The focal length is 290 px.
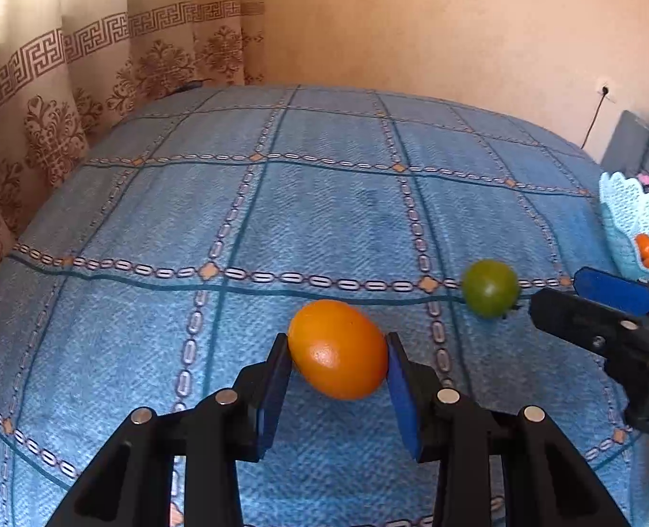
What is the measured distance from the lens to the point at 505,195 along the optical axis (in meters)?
0.240

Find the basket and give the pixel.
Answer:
(625, 219)

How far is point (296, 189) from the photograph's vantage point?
217 mm

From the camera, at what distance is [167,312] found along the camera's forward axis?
142 mm

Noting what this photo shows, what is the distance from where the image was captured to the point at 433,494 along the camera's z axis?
0.302 ft

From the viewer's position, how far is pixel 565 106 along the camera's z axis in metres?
0.839

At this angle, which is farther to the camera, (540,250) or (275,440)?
(540,250)

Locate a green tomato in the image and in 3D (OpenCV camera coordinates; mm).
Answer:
(489, 286), at (88, 12, 139)

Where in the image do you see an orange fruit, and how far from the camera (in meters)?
(338, 350), 0.101 meters

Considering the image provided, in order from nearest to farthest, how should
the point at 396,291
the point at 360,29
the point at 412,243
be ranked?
1. the point at 396,291
2. the point at 412,243
3. the point at 360,29

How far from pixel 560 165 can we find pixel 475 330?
339 millimetres

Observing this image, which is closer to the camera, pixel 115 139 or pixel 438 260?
pixel 438 260

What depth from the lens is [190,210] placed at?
0.194 m

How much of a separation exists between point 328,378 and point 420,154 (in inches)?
9.74

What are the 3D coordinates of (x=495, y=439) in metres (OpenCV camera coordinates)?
(0.046, 0.049, 0.060)

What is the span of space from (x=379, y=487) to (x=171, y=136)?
0.351 meters

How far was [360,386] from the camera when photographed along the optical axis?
10.2cm

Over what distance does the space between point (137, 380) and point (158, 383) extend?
1.3 centimetres

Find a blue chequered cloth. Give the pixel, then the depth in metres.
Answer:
(322, 207), 0.206 metres

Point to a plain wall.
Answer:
[435,22]

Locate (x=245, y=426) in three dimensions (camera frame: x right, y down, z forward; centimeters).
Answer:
(-2.3, 4.5, 7.1)

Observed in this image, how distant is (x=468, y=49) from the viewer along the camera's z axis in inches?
31.17
